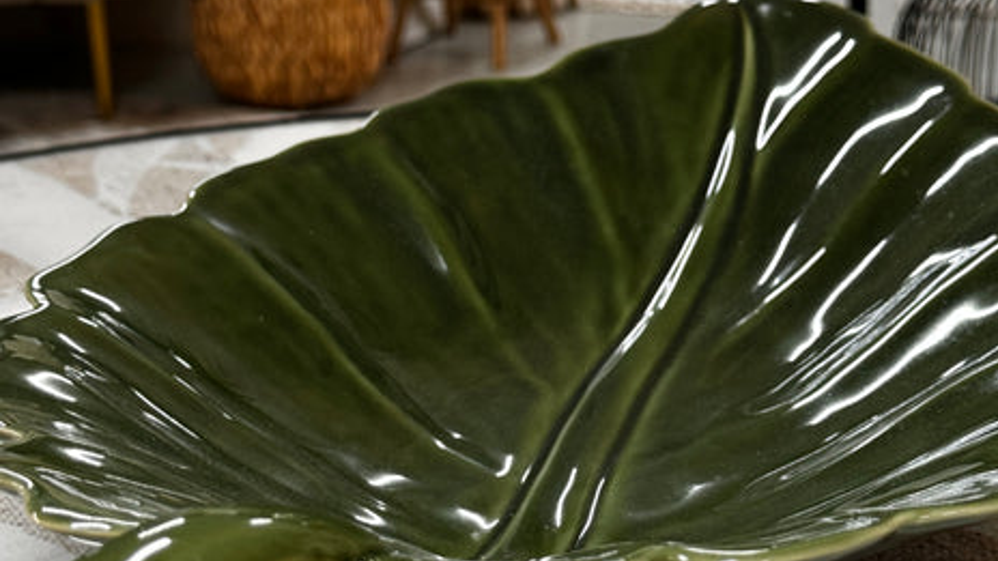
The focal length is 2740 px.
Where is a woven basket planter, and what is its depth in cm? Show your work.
Position in the image: (291, 18)
Endpoints: (192, 20), (390, 16)
Span in the image = sqrt((390 - 192)^2 + (20 - 16)^2) = 198 px
Real span ≈ 25.9 cm
Depth = focal length * real span / span in the image = 2740 * 25.9 / 198 = 358.4 cm
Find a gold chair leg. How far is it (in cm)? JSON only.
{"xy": [100, 56], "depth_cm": 363.3}
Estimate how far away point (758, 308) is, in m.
1.92
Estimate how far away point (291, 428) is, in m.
1.83
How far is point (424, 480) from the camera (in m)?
1.83
